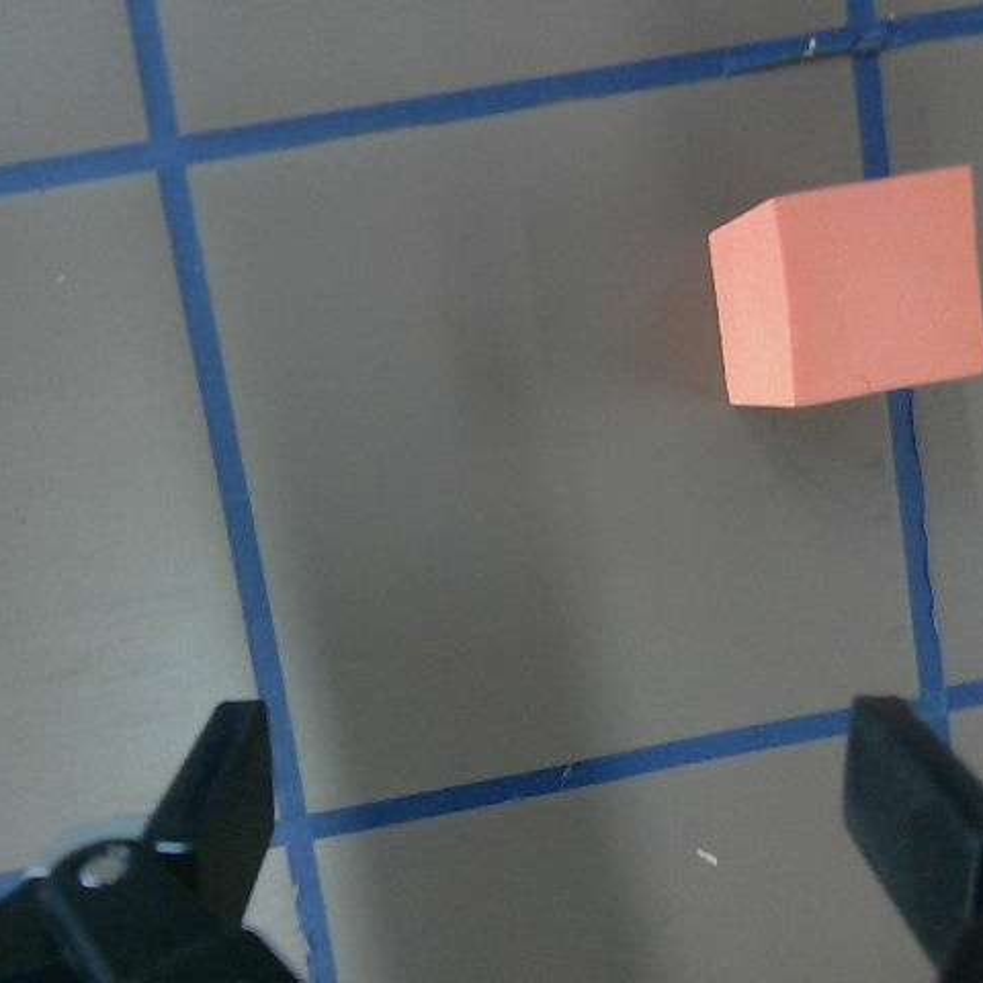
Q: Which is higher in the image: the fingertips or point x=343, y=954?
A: the fingertips
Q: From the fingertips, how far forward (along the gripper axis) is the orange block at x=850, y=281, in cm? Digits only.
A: 14.0
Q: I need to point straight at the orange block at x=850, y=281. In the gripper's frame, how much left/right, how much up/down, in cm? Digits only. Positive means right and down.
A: [9.1, -7.2]
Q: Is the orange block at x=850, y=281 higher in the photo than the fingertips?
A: yes
